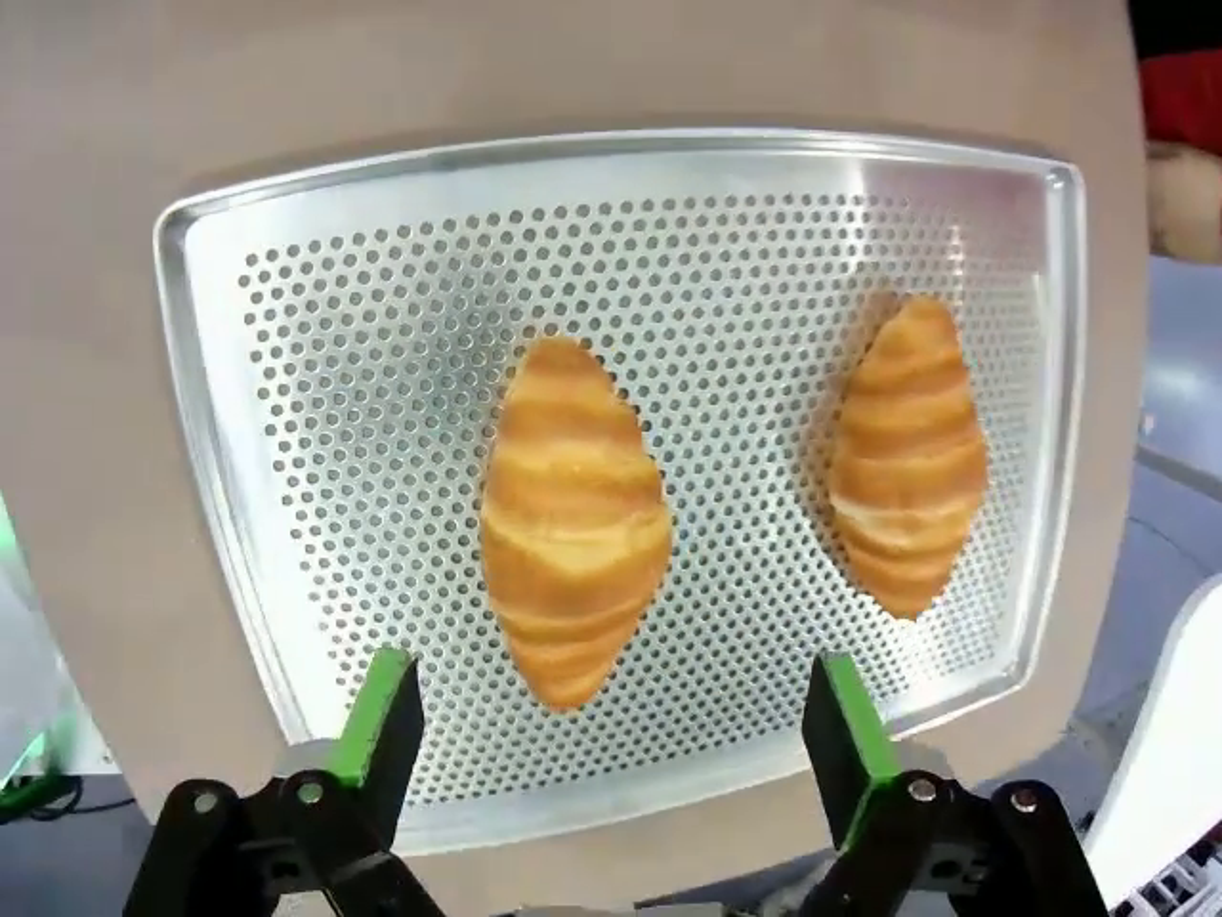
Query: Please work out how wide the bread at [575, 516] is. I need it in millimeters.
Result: 65 mm
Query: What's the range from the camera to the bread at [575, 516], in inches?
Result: 8.8 in
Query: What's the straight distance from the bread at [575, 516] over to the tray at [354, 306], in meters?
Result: 0.109 m
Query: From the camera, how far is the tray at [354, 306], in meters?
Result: 0.230 m
